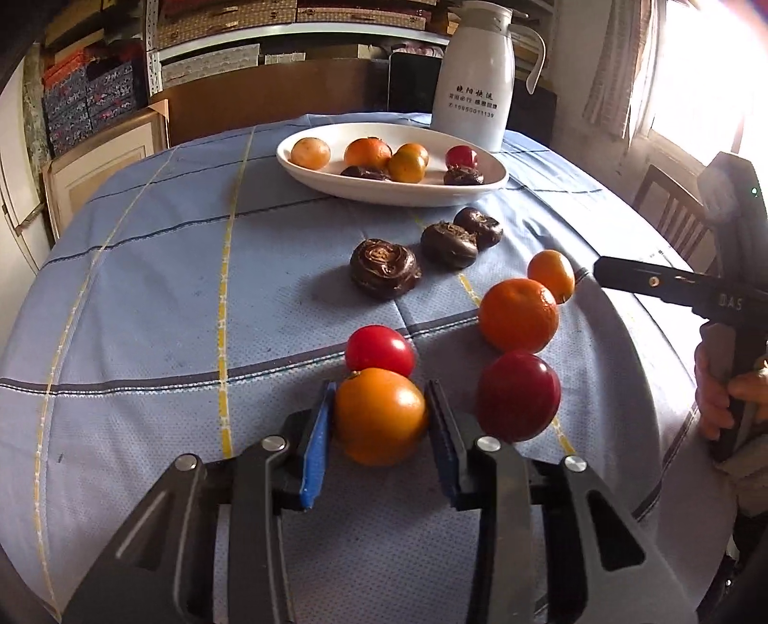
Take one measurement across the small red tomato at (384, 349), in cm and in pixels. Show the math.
True span ~ 3.0 cm
Endpoints: (346, 346), (414, 353)
Span in pixels = sqrt((414 - 346)**2 + (353 - 346)**2) = 68 px
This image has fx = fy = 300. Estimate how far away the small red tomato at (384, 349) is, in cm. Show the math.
Depth = focal length * true span / span in pixels = 300 * 3.0 / 68 = 13.2 cm
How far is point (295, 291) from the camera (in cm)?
17.9
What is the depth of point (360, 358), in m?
0.127
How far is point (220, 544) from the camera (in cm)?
8.1
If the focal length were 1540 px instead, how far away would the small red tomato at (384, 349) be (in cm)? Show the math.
Depth = focal length * true span / span in pixels = 1540 * 3.0 / 68 = 67.9 cm
